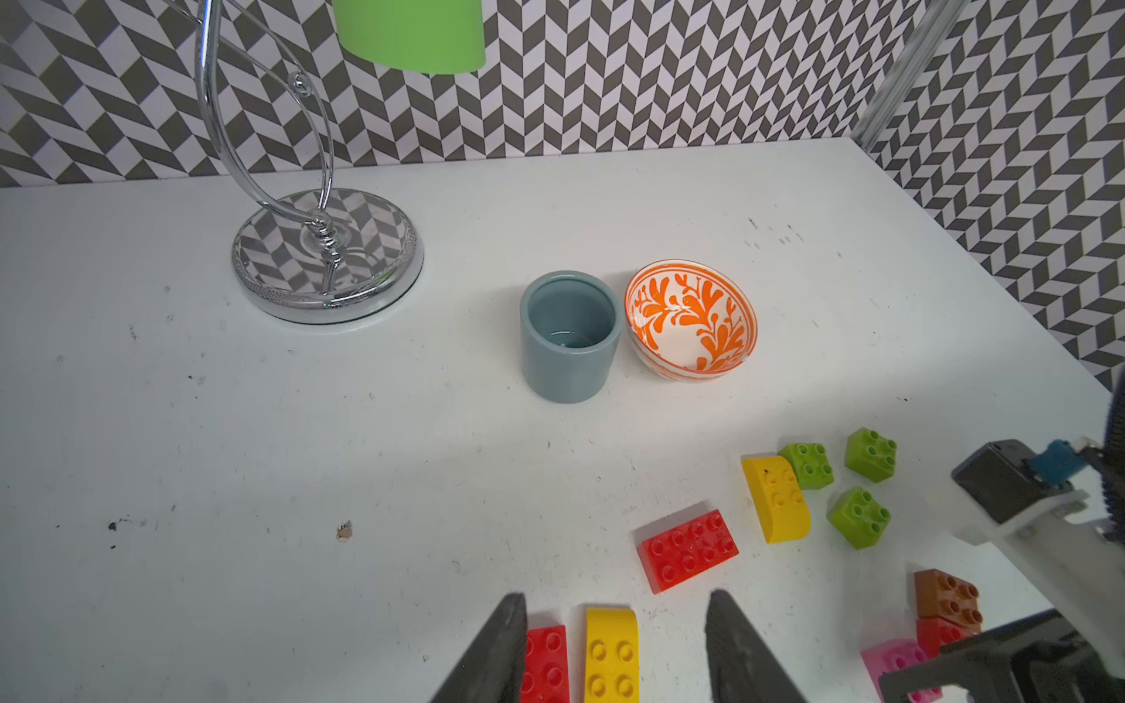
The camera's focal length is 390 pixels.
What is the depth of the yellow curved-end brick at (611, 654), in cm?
23.5
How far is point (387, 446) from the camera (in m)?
0.29
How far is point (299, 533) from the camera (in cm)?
25.7
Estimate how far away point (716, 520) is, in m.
0.28
